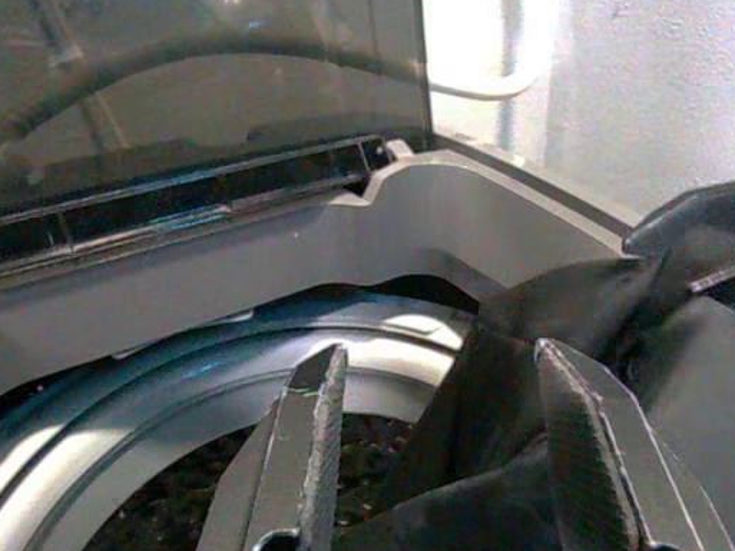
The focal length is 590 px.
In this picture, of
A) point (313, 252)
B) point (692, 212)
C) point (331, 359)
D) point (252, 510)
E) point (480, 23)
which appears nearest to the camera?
point (252, 510)

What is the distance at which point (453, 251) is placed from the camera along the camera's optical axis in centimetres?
41.0

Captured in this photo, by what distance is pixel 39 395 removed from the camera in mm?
372

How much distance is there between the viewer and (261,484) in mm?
73

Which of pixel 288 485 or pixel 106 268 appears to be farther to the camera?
pixel 106 268

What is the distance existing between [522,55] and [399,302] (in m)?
0.374

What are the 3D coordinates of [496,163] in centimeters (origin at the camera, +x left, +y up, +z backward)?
(-8.5, 7.4, -38.7)

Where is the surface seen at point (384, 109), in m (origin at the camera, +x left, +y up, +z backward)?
(-0.012, 0.117, -0.413)

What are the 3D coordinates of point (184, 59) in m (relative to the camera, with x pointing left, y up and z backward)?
(0.108, 0.127, -0.345)

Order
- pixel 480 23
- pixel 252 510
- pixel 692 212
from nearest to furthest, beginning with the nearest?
pixel 252 510 → pixel 692 212 → pixel 480 23

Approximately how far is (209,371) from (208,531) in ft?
1.183

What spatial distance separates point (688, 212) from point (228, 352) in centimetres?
31.5

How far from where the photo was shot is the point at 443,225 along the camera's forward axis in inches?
16.01

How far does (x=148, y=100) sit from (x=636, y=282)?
28.8 cm

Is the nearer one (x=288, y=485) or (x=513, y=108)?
(x=288, y=485)

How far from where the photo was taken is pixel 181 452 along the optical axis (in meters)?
0.439

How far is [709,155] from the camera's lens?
57.0 cm

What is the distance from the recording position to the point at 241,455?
0.268ft

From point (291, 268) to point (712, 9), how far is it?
46.4cm

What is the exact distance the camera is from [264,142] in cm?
38.8

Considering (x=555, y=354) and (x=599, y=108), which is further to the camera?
(x=599, y=108)

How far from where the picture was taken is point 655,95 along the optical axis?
602 mm
